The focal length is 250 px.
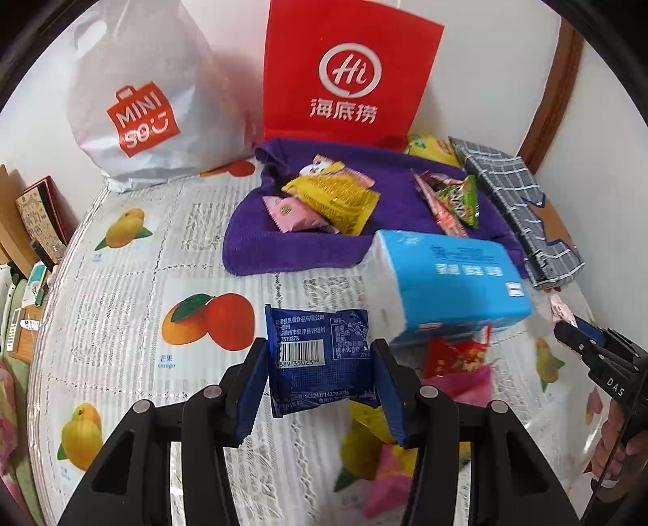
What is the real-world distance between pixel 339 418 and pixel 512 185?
546 mm

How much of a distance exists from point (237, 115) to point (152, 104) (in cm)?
12.6

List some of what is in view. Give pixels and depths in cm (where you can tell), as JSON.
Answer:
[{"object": "dark blue snack packet", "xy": [320, 356], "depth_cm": 10.6}, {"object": "white shopping bag", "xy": [142, 101]}, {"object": "red paper bag", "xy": [344, 73], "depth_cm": 24.1}, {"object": "green packet", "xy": [460, 198], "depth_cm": 28.6}, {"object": "yellow packet", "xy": [336, 198], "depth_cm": 19.7}, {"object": "purple towel", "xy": [284, 247], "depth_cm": 20.5}]

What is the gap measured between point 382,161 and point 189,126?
0.281 metres

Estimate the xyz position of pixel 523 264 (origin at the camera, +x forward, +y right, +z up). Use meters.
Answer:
(0.271, 0.294, 0.024)

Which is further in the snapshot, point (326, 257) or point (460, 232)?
point (460, 232)

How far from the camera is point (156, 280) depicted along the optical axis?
0.656 ft

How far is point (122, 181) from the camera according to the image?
0.256m

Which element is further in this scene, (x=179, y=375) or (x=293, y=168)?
(x=293, y=168)

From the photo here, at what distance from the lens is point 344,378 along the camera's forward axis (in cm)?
10.3

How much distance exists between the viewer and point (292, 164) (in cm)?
32.5

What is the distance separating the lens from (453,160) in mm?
382

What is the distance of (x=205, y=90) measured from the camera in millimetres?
206

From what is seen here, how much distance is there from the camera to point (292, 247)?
0.676ft

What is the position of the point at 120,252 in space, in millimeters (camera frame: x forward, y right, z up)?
(210, -223, 32)

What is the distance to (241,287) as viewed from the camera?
0.210 m

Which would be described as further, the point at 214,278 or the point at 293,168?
the point at 293,168

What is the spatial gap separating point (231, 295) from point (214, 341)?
0.043 meters
